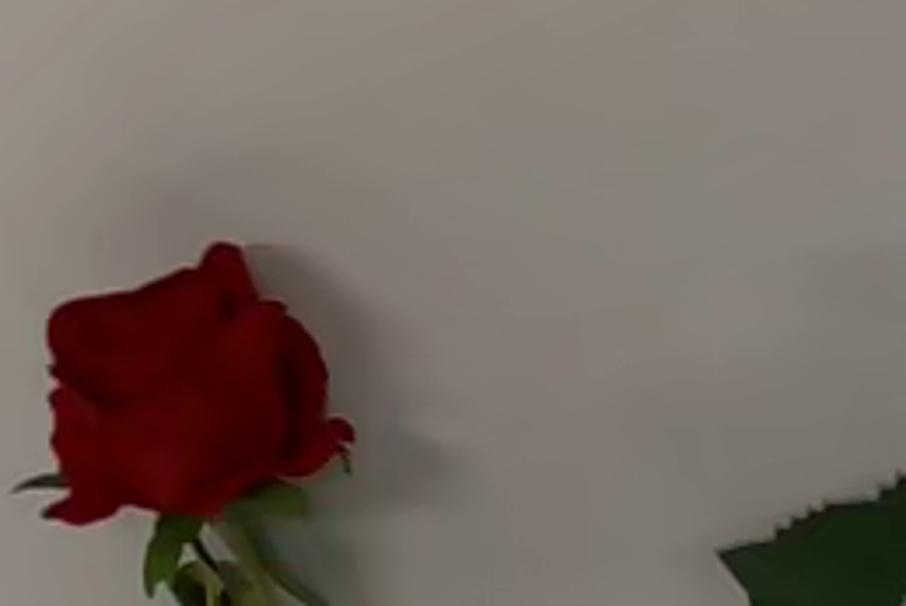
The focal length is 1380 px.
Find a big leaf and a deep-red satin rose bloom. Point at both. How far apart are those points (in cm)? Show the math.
Big leaf: pixel (830, 600), depth: about 29.5 cm
Deep-red satin rose bloom: pixel (201, 390), depth: about 35.8 cm
Difference in the image plane: about 14.9 cm
Depth difference = 35.8 - 29.5 = 6.3 cm
Distance = sqrt(difference in the image plane^2 + depth difference^2) = sqrt(14.9^2 + 6.3^2) = 16.2 cm
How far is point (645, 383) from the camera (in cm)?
35.0
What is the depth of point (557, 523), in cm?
38.0
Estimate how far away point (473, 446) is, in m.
0.385
